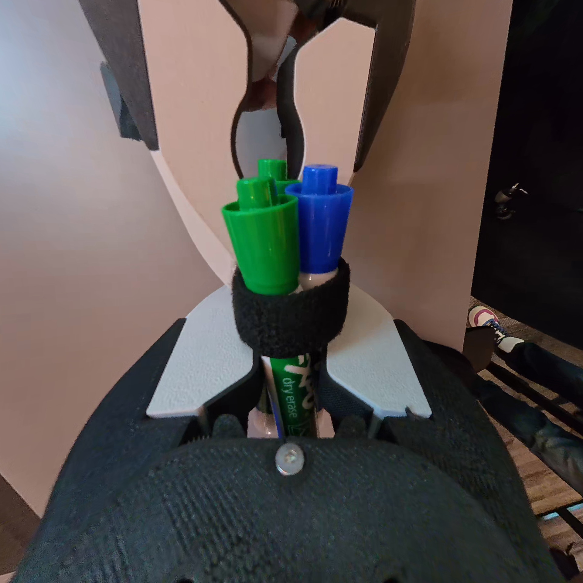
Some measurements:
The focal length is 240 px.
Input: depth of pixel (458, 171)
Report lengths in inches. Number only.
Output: 9.2
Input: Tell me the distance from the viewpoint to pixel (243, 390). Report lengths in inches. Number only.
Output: 2.8
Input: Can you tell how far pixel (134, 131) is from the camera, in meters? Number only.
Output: 0.090
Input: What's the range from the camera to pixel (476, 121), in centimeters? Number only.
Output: 22.1
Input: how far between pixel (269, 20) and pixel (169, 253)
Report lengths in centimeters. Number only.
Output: 17.9
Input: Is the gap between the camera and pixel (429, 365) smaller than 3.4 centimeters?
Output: No.
